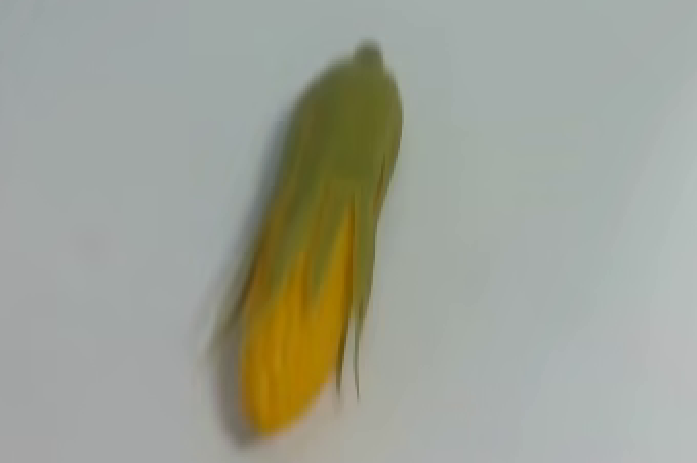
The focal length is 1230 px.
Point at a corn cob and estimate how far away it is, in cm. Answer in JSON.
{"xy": [312, 238], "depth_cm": 48.4}
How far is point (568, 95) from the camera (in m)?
0.598
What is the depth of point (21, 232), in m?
0.522
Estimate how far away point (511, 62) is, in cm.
61.2
